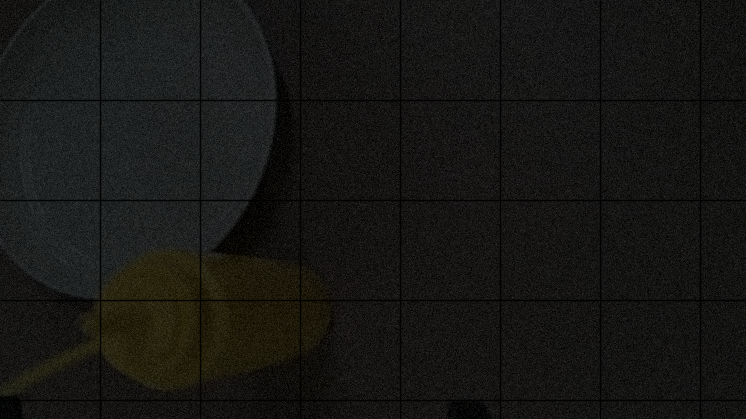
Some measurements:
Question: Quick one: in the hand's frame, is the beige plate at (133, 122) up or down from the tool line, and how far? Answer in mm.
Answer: 47 mm up

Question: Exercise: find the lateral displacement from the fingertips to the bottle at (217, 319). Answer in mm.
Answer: 13 mm left

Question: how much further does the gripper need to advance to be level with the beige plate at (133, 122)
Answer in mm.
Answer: 265 mm

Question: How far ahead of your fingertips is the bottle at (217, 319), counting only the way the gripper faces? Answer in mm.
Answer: 83 mm

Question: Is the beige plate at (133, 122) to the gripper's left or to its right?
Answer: Left

